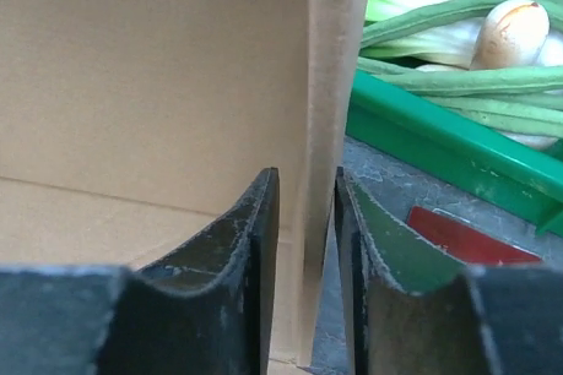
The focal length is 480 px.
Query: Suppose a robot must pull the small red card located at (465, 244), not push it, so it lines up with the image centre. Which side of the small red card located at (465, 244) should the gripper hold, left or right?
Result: left
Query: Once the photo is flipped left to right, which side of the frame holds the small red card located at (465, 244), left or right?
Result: left
